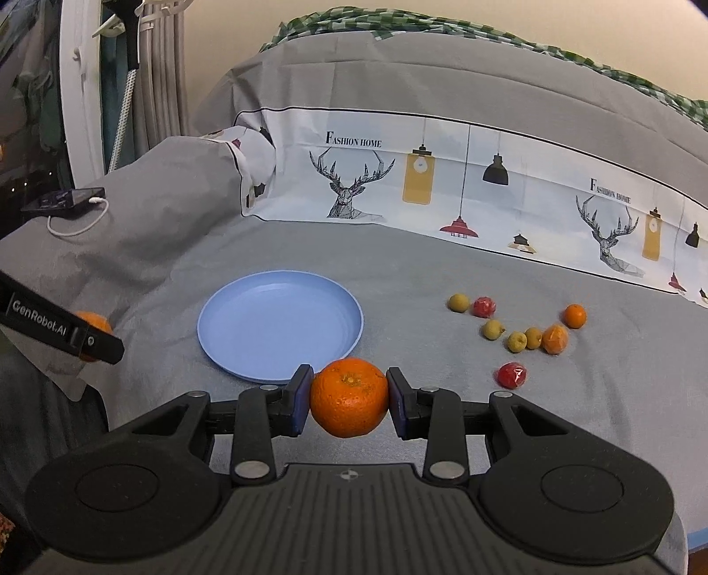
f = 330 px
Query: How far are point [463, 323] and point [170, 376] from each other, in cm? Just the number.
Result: 37.9
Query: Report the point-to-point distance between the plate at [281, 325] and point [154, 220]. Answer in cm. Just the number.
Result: 25.4
